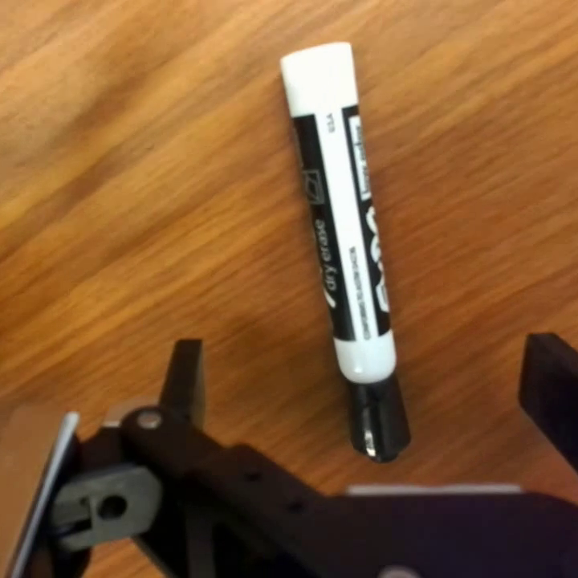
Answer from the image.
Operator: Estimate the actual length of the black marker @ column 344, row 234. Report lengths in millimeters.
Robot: Roughly 127 millimeters.
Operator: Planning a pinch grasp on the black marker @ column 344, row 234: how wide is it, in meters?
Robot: I'd estimate 0.019 meters.
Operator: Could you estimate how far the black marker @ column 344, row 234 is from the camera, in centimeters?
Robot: That's 16.9 centimeters.
